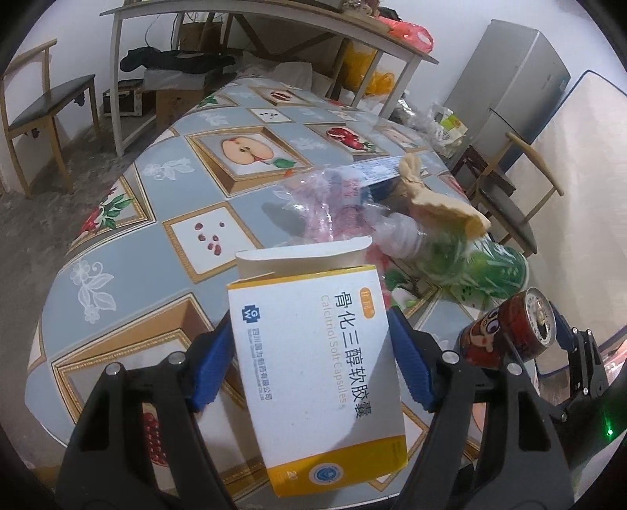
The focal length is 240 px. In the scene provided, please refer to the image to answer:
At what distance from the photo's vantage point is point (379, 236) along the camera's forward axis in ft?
0.648

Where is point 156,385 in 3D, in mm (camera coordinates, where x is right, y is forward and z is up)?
(-51, 55, -43)

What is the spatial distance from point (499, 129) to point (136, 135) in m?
2.369

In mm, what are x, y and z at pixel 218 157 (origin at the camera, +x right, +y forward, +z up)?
(-116, 256, 111)

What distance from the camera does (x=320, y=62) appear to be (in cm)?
124.8

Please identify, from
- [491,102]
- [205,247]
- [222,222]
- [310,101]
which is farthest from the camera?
[491,102]

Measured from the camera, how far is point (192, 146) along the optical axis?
0.827ft

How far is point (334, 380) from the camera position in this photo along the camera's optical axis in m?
0.092

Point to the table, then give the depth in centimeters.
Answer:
(118, 243), 14.9 centimeters

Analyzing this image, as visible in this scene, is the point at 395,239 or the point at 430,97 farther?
the point at 430,97

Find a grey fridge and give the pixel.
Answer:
(513, 90)

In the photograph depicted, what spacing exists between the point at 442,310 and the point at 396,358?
6.58 inches

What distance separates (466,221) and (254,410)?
20.8cm

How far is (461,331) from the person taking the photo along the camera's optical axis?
214 mm

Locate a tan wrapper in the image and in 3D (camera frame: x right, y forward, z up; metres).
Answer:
[443, 204], at (0.115, 0.193, 0.041)

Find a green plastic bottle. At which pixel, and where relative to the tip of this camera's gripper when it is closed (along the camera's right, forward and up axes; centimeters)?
(486,267), offset (18.4, 8.1, 1.6)

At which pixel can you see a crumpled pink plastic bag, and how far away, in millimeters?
[333,204], 206 millimeters

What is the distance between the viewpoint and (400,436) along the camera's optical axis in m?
0.082

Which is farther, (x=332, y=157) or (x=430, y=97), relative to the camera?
(x=430, y=97)

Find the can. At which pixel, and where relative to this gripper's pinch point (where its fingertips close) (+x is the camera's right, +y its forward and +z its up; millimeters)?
[506, 334], offset (155, 10, -33)

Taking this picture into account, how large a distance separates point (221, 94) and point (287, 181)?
349 millimetres

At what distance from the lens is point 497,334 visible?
0.151 meters

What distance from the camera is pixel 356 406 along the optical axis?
0.290 feet
